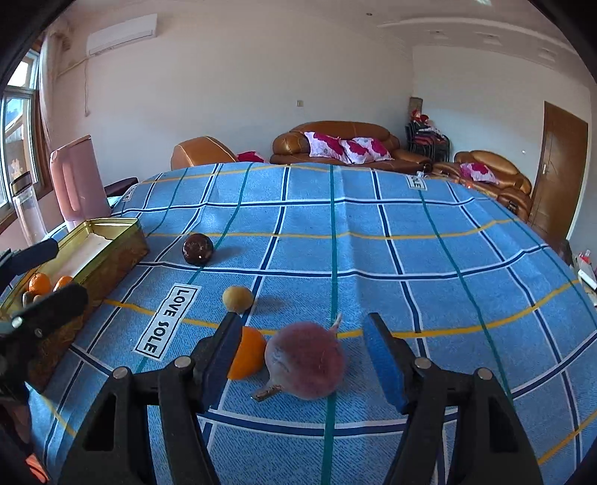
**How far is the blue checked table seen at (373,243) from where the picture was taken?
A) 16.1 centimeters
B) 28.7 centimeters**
B) 28.7 centimeters

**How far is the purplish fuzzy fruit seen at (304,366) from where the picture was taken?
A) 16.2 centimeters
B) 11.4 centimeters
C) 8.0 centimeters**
B) 11.4 centimeters

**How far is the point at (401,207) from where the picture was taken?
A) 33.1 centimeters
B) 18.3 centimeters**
A) 33.1 centimeters

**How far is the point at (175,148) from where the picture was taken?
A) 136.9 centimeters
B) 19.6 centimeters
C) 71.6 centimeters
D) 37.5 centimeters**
A) 136.9 centimeters

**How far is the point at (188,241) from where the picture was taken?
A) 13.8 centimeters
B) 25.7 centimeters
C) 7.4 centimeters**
B) 25.7 centimeters

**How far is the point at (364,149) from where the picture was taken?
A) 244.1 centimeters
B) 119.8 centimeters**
A) 244.1 centimeters

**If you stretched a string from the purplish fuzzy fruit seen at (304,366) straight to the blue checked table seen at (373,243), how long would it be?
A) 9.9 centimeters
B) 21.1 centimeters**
B) 21.1 centimeters

